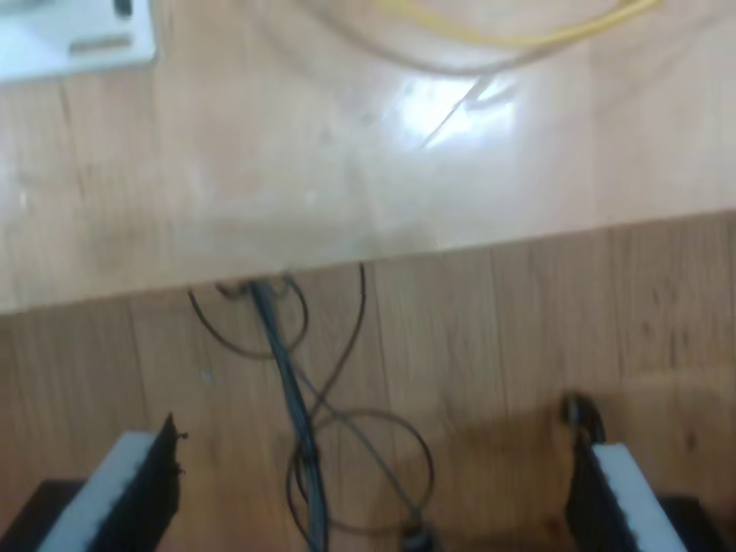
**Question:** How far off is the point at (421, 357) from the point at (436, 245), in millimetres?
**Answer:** 779 mm

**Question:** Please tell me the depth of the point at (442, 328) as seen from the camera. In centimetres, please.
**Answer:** 112.9 cm

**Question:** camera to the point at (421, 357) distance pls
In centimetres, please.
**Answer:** 113.7 cm

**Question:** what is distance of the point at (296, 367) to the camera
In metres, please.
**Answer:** 1.132 m

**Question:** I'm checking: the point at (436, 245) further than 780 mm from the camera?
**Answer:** nope

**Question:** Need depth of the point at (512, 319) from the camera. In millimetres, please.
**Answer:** 1132 mm

